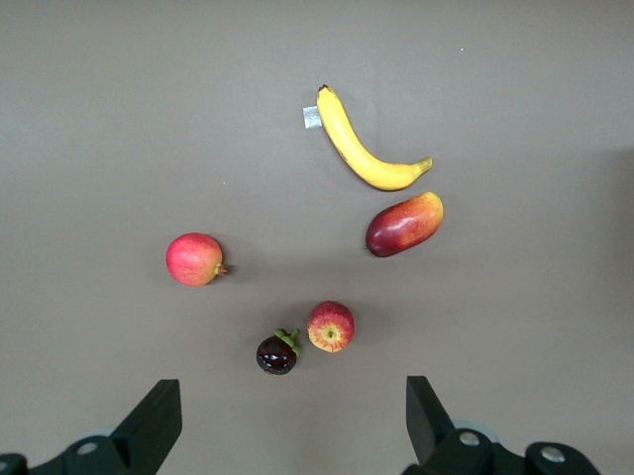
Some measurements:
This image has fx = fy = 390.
From the camera's perspective, does the banana sit right or left of the hand?
right
Would the apple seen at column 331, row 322 need to move right to be level horizontally with the gripper, the gripper staying put? True or false?
false
Which way in the image, up or down, should the robot move the banana to put it at the apple?
down
